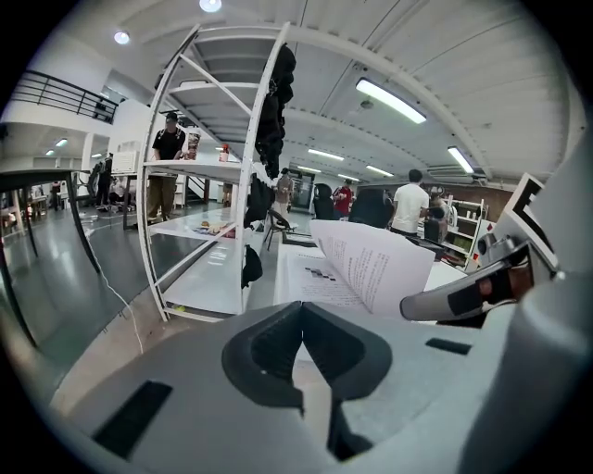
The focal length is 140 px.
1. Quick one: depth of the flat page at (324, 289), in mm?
222 millimeters
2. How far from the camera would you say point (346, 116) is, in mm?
2384 millimeters
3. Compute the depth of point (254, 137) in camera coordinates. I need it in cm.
50.7 centimeters
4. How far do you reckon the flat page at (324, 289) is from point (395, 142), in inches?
170.3 inches
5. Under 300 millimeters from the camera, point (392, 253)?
yes
